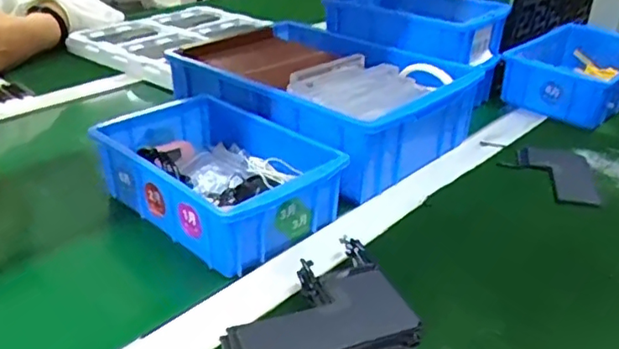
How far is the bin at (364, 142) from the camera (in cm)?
64.3
